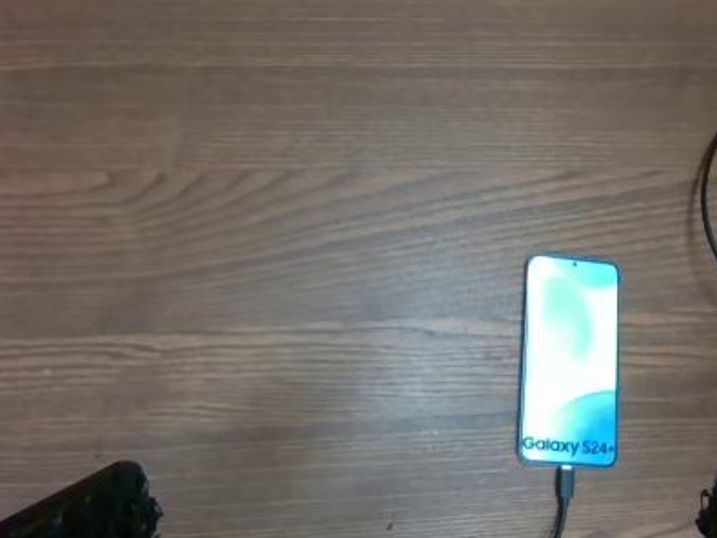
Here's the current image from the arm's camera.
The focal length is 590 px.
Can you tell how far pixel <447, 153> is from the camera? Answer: around 478 mm
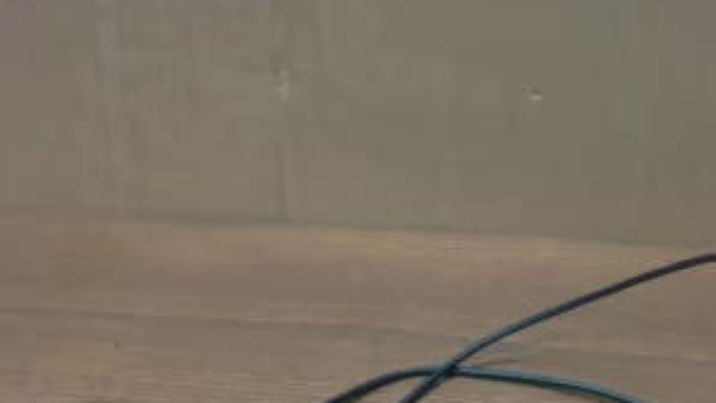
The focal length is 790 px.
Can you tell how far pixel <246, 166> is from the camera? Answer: around 650 mm
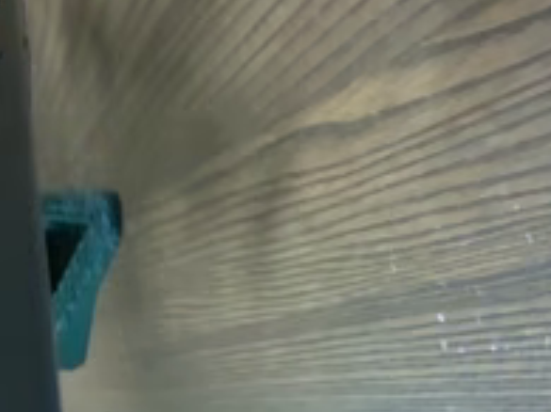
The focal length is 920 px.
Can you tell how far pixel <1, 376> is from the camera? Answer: around 74 mm
